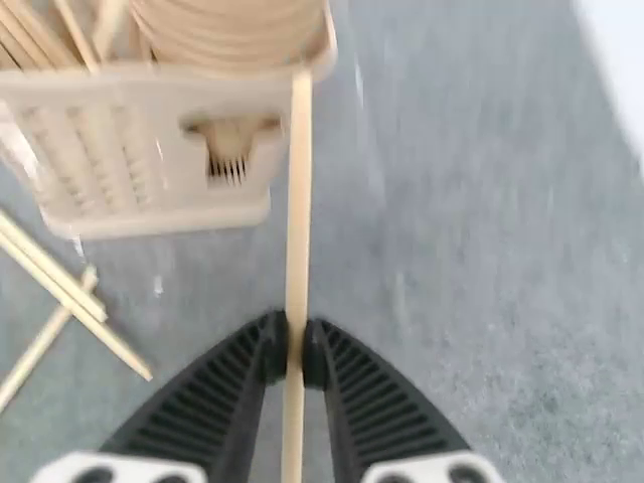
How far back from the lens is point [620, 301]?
Approximately 15.4 inches.
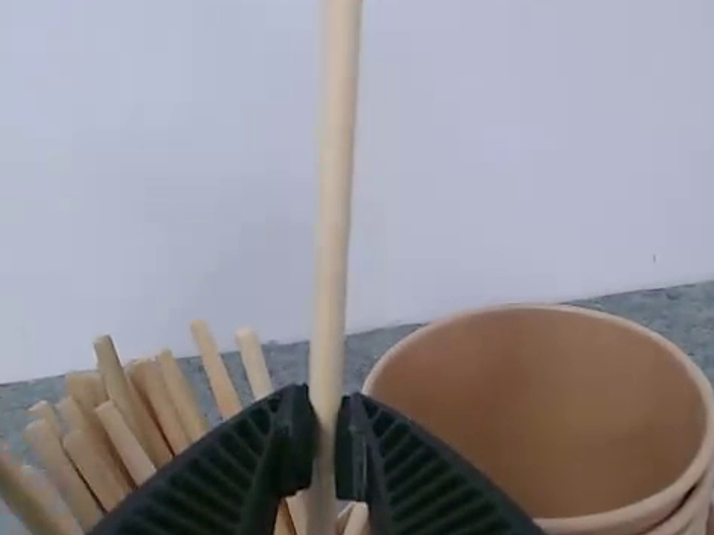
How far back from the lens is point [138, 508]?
Approximately 3.6 inches.
